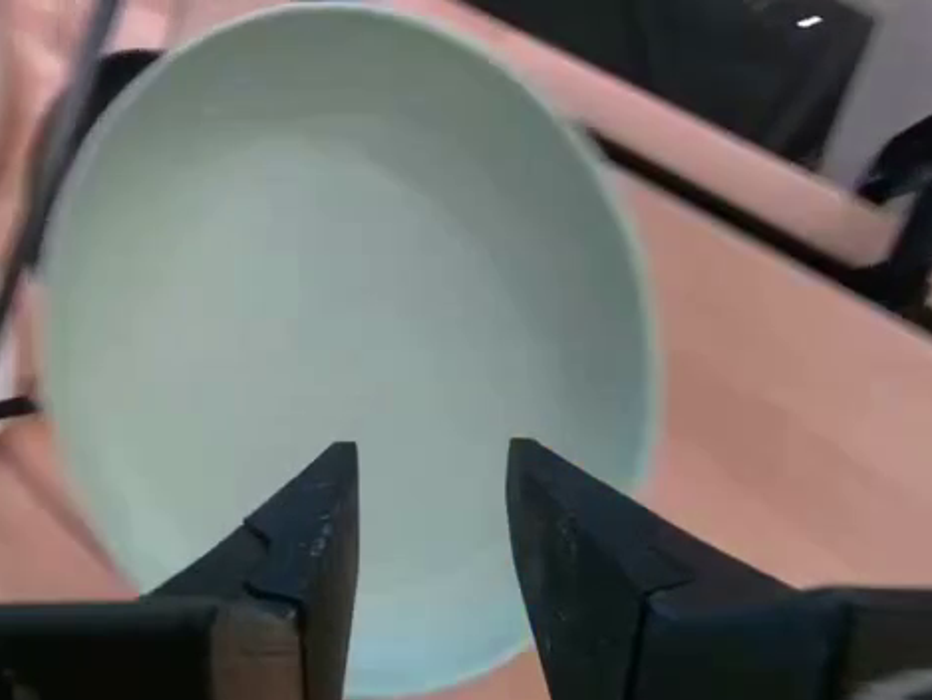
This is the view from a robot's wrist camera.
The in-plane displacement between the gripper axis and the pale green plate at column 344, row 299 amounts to 2.0 centimetres to the left and 0.1 centimetres up.
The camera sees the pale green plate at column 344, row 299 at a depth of 21.0 centimetres.
